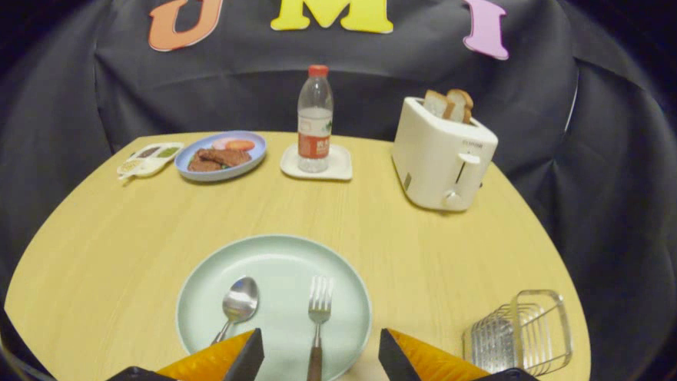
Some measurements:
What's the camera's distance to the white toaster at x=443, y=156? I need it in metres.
0.340 m
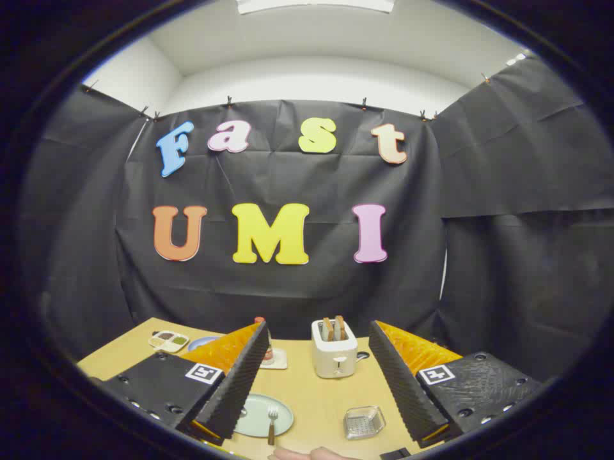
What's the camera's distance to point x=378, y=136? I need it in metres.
0.935 m
